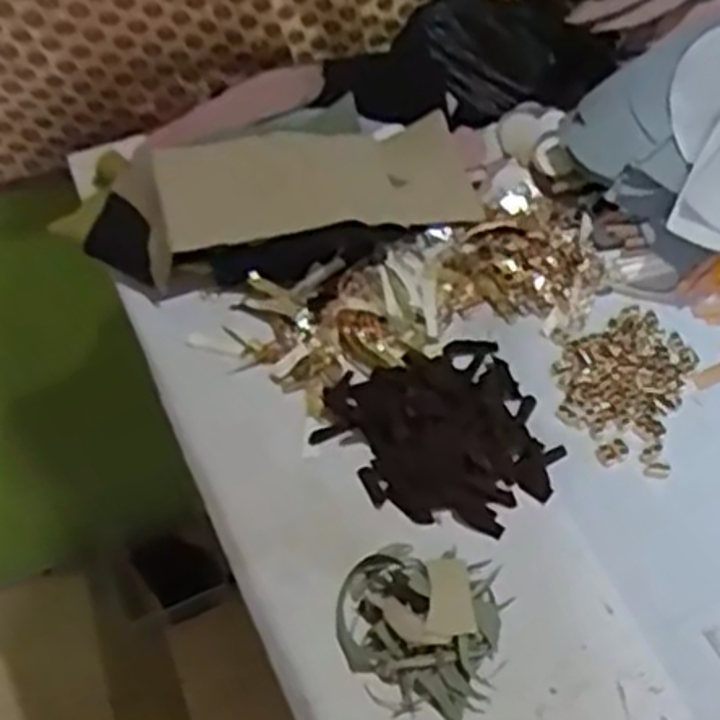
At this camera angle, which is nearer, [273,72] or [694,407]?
[694,407]

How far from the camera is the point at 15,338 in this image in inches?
51.38

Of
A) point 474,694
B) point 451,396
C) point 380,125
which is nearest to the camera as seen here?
point 474,694

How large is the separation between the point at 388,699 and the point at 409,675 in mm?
21

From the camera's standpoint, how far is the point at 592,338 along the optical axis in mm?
775

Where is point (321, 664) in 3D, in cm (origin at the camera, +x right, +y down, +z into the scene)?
(-2.5, 19.8, 62.9)

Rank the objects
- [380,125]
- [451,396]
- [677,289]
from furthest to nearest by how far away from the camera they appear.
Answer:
[380,125] > [677,289] > [451,396]

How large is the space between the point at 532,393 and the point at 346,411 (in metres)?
0.141

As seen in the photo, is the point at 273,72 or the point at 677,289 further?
the point at 273,72

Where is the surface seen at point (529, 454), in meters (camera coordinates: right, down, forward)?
(0.124, 0.069, 0.709)

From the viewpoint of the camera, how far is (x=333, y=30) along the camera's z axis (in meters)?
1.028

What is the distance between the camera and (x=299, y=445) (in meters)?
0.740

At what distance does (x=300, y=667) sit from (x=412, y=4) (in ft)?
2.190

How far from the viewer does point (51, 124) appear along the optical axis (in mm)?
1055

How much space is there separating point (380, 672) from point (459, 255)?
0.371 meters

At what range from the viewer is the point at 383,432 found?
72.3 centimetres

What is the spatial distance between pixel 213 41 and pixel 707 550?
66.7 cm

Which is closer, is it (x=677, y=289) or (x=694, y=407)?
(x=694, y=407)

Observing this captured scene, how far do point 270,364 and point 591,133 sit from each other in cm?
33.0

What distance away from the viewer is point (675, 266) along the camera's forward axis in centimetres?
79.9

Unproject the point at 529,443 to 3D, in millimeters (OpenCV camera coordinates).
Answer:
(125, 61, 712)

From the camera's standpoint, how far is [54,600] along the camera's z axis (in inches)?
63.18

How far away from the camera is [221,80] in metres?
1.045
